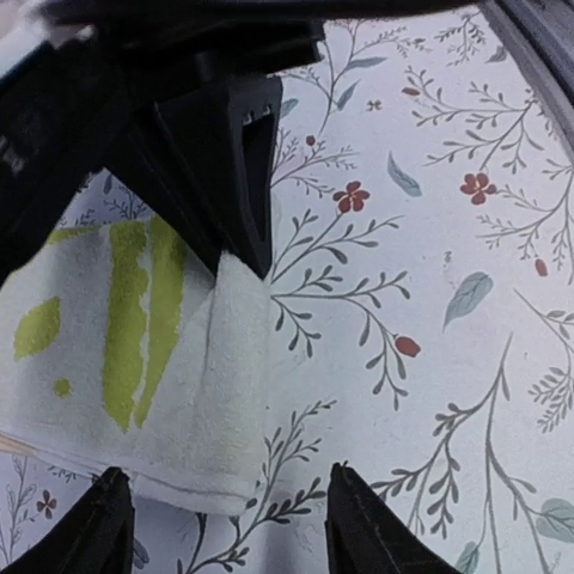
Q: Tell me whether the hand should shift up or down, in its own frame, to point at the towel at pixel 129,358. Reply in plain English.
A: Move the gripper down.
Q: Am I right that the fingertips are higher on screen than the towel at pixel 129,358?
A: No.
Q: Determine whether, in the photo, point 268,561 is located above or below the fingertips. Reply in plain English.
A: In the photo, point 268,561 is below the fingertips.
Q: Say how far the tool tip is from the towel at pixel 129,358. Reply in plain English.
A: That's about 10.0 cm.
